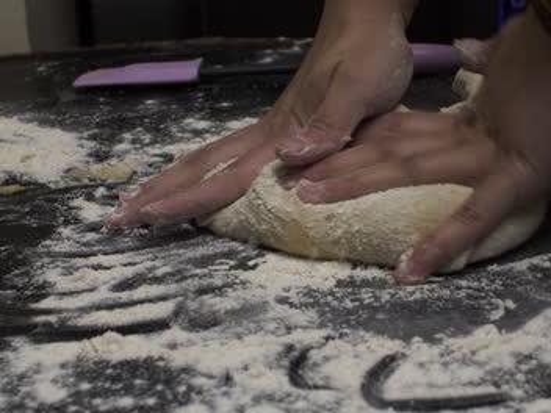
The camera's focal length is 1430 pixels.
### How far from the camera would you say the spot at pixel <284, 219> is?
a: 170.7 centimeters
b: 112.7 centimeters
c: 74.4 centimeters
c

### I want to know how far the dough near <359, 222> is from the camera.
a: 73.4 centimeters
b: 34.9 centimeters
a

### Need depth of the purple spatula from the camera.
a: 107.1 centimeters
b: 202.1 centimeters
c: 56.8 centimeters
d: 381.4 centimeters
a

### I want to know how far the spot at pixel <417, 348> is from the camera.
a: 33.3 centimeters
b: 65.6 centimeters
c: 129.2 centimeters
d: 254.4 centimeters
b

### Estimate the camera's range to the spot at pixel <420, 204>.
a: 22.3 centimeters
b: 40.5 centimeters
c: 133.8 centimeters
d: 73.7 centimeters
d

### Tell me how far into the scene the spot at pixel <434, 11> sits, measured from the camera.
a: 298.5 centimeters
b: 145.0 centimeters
b

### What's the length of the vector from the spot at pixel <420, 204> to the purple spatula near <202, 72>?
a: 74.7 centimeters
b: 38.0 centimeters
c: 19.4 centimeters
b

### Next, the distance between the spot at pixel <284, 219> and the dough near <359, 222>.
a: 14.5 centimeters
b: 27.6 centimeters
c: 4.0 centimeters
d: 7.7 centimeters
c

